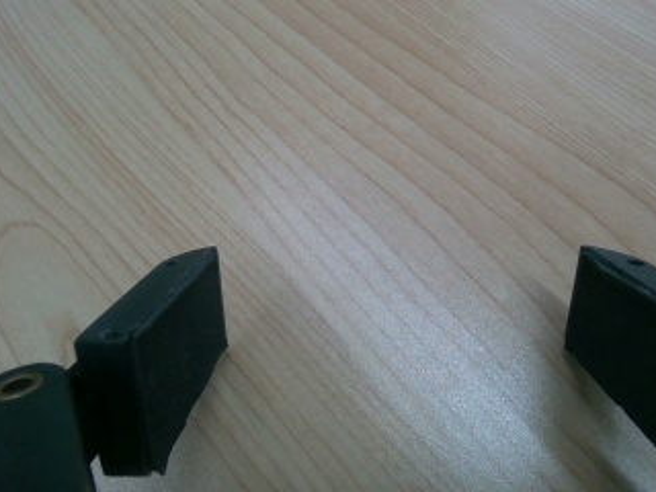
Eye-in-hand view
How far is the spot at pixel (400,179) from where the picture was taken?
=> 0.126 metres
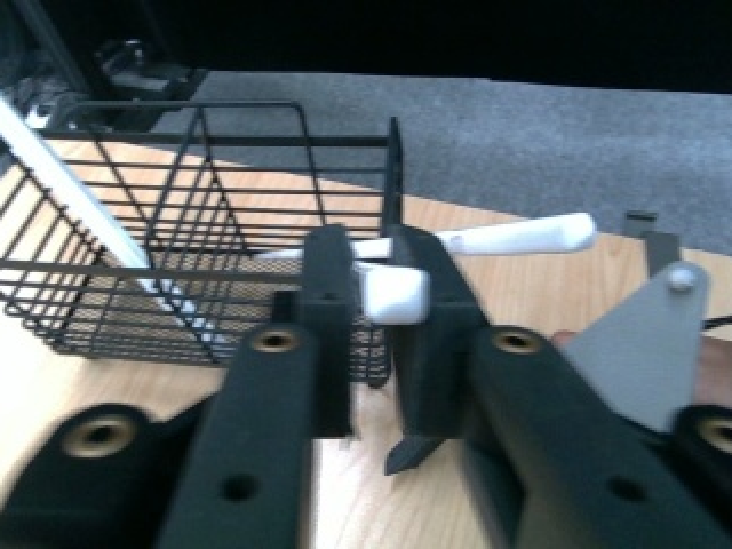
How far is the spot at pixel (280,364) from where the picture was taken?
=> 0.070 metres
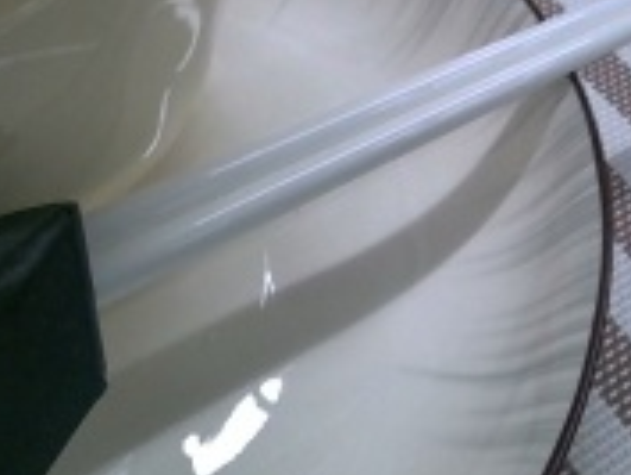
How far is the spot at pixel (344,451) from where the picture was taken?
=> 0.111 metres
